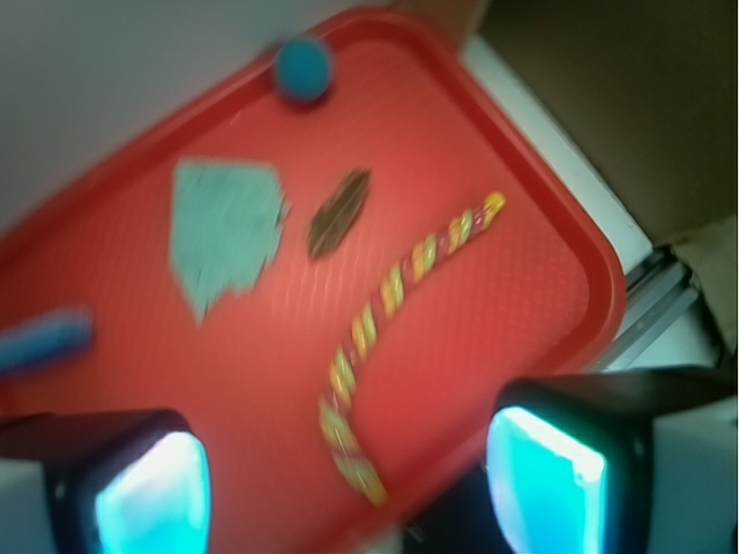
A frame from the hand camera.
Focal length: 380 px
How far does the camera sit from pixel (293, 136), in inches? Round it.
11 in.
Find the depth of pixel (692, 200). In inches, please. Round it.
9 in.
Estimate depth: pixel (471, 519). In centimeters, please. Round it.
22 cm.
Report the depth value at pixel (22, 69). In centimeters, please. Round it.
19 cm.
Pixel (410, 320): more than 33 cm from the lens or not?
Nope.
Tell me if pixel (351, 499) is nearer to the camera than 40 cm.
Yep.
